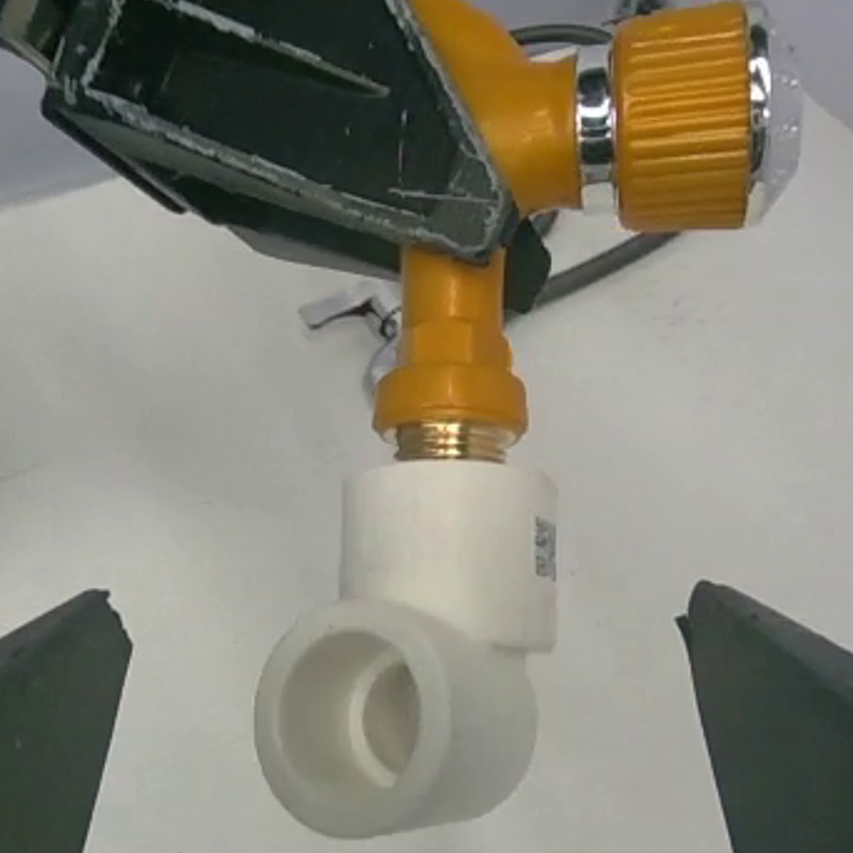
> What gripper opening do I need for the white elbow fitting at pixel 397,717? Round it. Don't use digits.
four centimetres
> how big is the white elbow fitting at pixel 397,717 lengthwise
Round it. Don't use digits.
six centimetres
> How far is it from the white elbow fitting at pixel 397,717 over to the silver fitting at pixel 597,101? Round it. Don't use digits.
eleven centimetres
> How far does the camera sit from the silver fitting at pixel 597,101? Round it. Don't use digits.
sixteen centimetres
